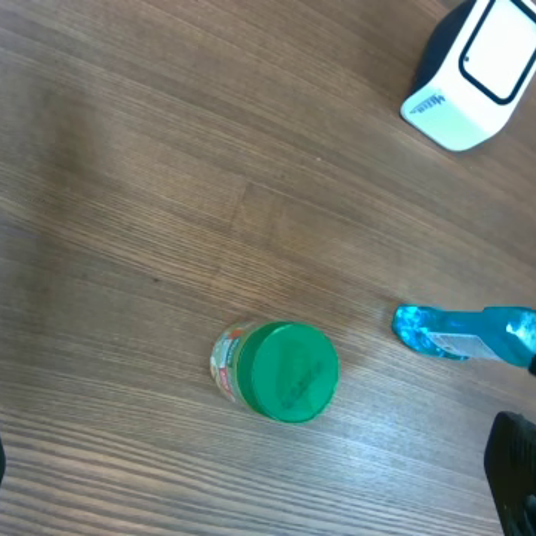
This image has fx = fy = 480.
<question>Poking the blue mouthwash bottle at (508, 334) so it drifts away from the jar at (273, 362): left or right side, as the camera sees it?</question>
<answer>Left</answer>
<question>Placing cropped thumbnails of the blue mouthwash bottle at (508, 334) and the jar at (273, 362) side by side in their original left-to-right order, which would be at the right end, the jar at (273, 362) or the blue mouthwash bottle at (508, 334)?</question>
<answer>The blue mouthwash bottle</answer>
